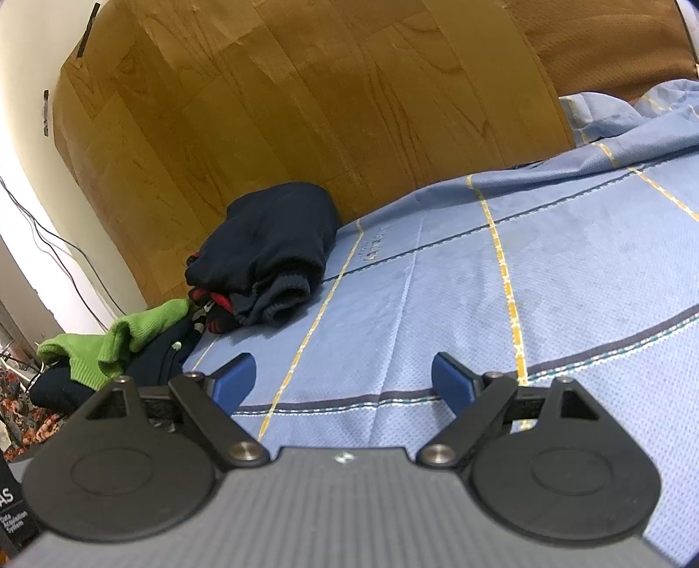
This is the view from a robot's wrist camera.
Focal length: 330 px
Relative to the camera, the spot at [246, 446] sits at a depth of 6.2 centimetres.
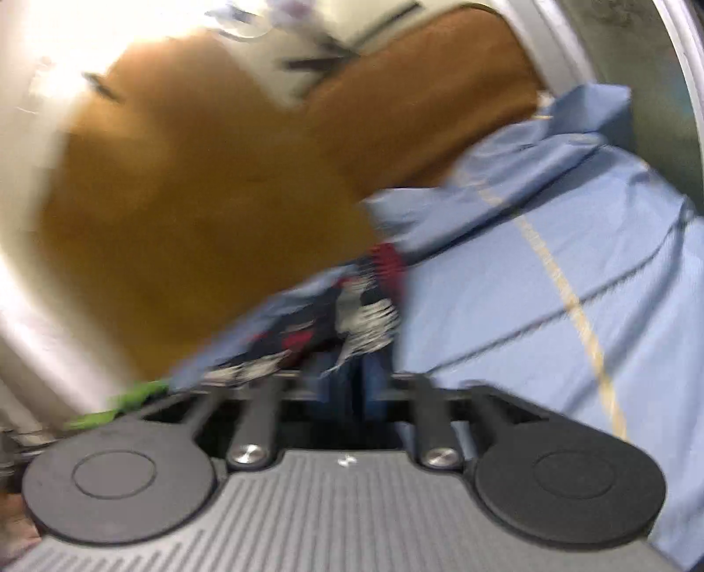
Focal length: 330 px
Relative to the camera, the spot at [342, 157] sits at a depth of 40.5 centimetres.
